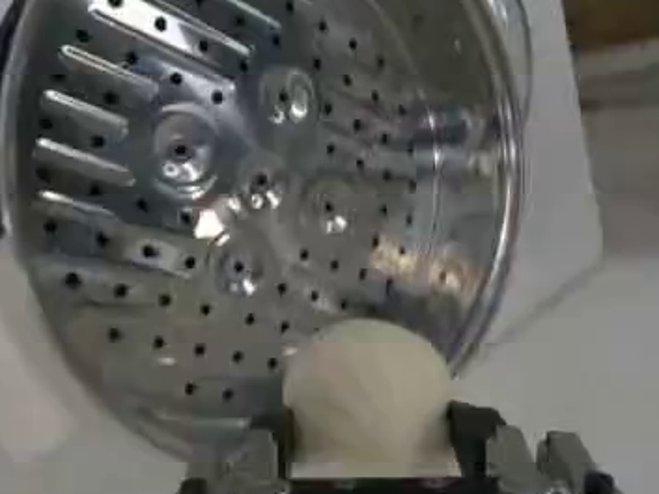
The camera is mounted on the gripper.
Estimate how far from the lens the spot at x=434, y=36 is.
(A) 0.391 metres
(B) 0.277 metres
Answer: (A)
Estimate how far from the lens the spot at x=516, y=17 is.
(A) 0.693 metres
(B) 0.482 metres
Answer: (A)
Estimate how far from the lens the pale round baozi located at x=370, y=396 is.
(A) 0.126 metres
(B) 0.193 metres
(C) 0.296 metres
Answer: (B)
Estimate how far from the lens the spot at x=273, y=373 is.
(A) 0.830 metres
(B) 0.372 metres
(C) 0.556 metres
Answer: (B)
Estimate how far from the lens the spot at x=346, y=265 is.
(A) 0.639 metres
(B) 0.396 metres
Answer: (B)
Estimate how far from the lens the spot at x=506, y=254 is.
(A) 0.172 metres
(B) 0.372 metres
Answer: (B)
